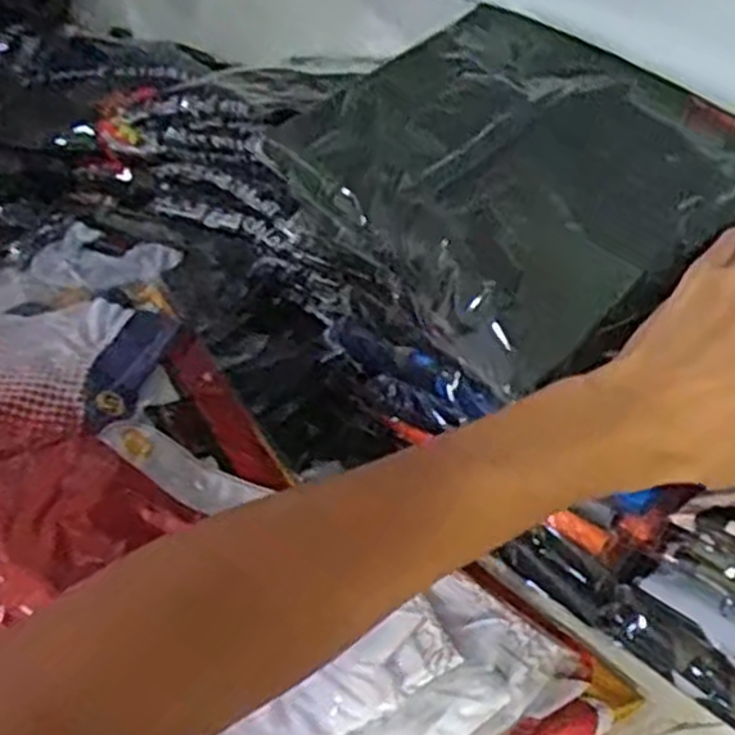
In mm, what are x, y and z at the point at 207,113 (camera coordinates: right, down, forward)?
(-118, -187, 715)

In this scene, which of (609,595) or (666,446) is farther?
(609,595)

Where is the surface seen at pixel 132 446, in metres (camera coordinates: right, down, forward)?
(-0.132, 0.045, 0.523)

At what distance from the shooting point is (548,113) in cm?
46.1

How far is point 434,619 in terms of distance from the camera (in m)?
0.515

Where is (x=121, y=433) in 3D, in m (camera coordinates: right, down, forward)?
(-0.139, 0.038, 0.524)

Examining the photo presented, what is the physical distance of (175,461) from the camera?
0.536m

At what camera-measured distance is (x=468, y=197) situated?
1.464 feet

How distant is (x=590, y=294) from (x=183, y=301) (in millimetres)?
336

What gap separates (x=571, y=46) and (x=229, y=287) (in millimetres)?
305

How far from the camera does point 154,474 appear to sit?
1.705ft

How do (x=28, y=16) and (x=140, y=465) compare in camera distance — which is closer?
(x=140, y=465)

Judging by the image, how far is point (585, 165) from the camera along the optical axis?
439mm

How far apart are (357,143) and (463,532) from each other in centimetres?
24.6

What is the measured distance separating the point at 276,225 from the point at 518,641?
0.352m

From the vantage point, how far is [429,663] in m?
0.484

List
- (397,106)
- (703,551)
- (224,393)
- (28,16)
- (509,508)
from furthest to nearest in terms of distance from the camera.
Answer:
(28,16)
(224,393)
(703,551)
(397,106)
(509,508)

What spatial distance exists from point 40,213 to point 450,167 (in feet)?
1.668

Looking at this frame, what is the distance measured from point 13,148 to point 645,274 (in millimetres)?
643

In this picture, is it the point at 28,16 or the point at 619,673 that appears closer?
the point at 619,673

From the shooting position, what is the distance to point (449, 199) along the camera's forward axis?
0.449 m

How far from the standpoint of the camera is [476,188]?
44.7 cm

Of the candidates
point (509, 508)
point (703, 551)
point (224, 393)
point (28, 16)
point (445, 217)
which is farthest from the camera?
point (28, 16)
